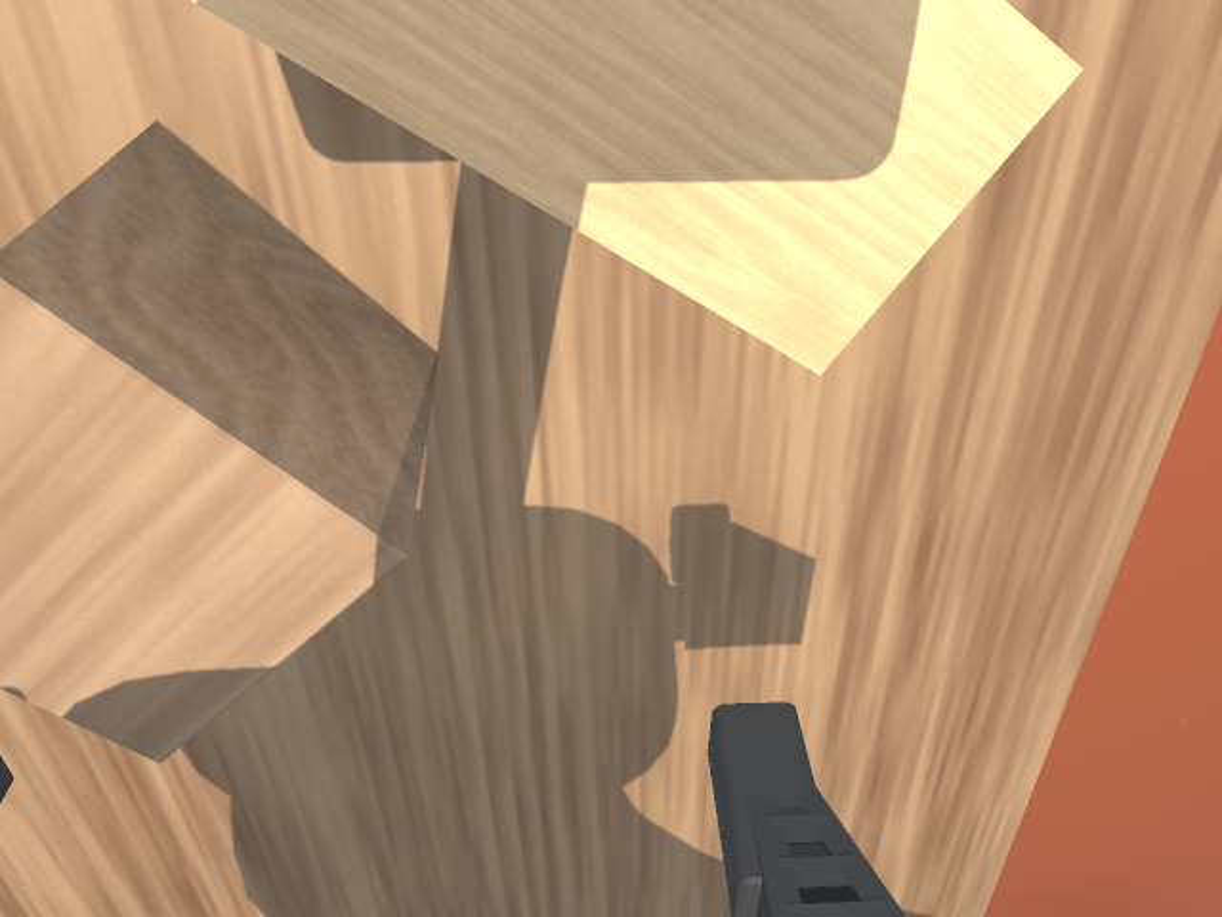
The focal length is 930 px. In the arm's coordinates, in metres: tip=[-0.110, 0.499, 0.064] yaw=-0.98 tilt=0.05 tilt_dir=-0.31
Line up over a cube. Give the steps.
Cube: at (188, 447)
Spot straight below the gripper: (409, 458)
Offset right in the picture ~ -0.015 m
Offset up in the picture ~ 0.037 m
Picture right, in the arm's axes = (cos(yaw), sin(yaw)) = (cos(-0.98), sin(-0.98)) = (0.557, -0.830)
Picture up, in the arm's axes = (-sin(yaw), cos(yaw)) = (0.830, 0.557)
Move = offset right * picture right + offset up * picture up = -0.015 * (0.557, -0.830) + 0.037 * (0.830, 0.557) = (0.022, 0.033) m
Target = tip + move = (-0.110, 0.499) + (0.022, 0.033) = (-0.088, 0.532) m
Length of the move = sqrt(0.022**2 + 0.033**2) = 0.040 m
Lined up to begin with (within 0.02 m)? 0.040 >= 0.02, so no
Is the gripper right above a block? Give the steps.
Block: at (707, 127)
Spot straight below the gripper: (409, 458)
Offset right in the picture ~ 0.043 m
Offset up in the picture ~ 0.065 m
Picture right, in the arm's axes = (cos(yaw), sin(yaw)) = (cos(-0.98), sin(-0.98)) = (0.557, -0.830)
Picture up, in the arm's axes = (-sin(yaw), cos(yaw)) = (0.830, 0.557)
Move = offset right * picture right + offset up * picture up = 0.043 * (0.557, -0.830) + 0.065 * (0.830, 0.557) = (0.078, 0.001) m
Target = tip + move = (-0.110, 0.499) + (0.078, 0.001) = (-0.032, 0.500) m
Length of the move = sqrt(0.078**2 + 0.001**2) = 0.078 m
Lined up (within 0.02 m)? 0.078 >= 0.02, so no
